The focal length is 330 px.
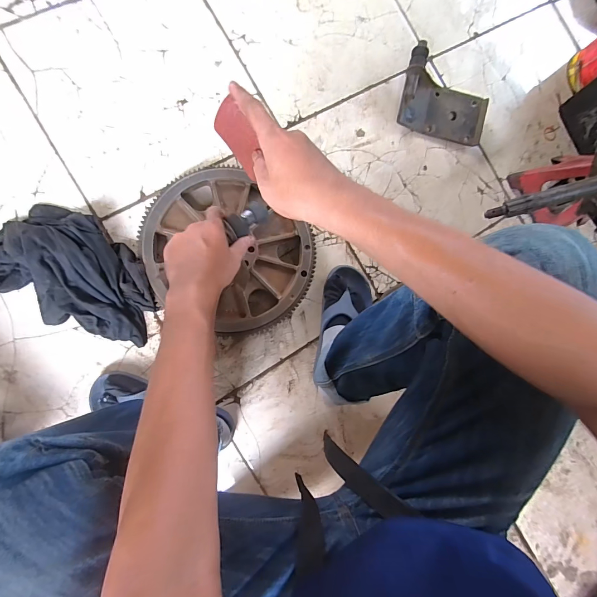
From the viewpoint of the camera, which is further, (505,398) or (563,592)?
(563,592)

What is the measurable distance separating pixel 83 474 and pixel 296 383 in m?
0.457

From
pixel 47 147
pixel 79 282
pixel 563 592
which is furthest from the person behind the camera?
pixel 563 592

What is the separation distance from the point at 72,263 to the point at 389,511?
0.568 m

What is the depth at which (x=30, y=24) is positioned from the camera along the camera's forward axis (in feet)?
2.039

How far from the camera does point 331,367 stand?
1.780 feet

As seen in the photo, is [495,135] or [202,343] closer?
[202,343]

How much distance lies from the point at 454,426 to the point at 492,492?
2.71 inches

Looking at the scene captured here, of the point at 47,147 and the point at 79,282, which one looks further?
the point at 47,147

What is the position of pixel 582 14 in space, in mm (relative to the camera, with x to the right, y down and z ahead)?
(720, -720, 871)

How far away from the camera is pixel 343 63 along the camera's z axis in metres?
0.724

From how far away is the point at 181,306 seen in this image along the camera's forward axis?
31.8 cm

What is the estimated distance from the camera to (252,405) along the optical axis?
2.106 feet

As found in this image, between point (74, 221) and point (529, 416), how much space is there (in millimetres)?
676

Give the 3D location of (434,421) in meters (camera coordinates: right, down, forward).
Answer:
(0.135, 0.122, 0.333)

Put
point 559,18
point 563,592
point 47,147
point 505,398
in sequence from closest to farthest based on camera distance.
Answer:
1. point 505,398
2. point 47,147
3. point 563,592
4. point 559,18

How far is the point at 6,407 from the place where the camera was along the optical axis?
56.5 cm

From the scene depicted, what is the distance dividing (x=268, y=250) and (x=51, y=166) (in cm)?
42.7

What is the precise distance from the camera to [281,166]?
0.285m

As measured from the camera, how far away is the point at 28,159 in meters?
0.603

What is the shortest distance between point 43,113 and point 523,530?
4.187ft

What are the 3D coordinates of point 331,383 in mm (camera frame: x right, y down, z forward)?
(53, 138, 544)

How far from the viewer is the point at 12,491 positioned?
0.200 metres
